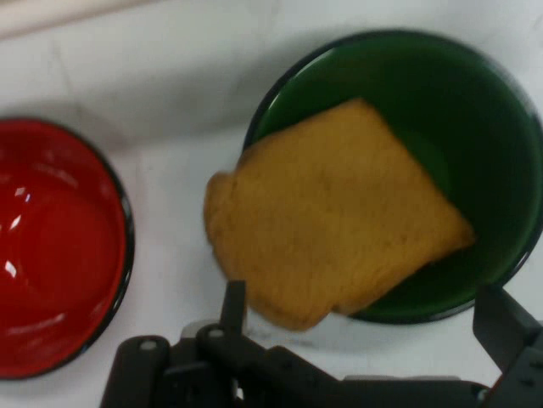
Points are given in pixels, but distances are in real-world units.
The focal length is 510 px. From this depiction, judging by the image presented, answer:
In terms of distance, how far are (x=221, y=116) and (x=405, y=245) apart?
6.04 inches

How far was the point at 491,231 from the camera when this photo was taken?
10.85 inches

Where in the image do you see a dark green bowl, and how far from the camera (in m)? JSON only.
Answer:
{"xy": [475, 128], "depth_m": 0.284}

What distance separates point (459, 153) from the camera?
0.300m

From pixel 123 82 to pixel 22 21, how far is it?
0.312ft

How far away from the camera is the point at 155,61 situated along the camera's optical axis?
1.184 ft

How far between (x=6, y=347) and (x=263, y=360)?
0.922ft

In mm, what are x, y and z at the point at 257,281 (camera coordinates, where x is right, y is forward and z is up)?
(-7, 241, -37)

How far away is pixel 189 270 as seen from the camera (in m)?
0.343

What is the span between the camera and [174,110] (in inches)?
13.98

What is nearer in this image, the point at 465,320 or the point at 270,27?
the point at 465,320

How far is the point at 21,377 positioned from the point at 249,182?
0.172 metres

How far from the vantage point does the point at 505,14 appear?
0.321m

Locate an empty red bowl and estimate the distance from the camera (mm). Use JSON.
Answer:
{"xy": [52, 246], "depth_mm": 357}

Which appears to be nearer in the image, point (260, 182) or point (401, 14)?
point (260, 182)

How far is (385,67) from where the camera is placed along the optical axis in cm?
28.6

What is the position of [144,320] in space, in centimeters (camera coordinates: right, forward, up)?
(-8.5, 34.5, -7.9)

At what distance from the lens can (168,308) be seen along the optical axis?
0.343 metres

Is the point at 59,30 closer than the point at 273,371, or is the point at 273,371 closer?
the point at 273,371
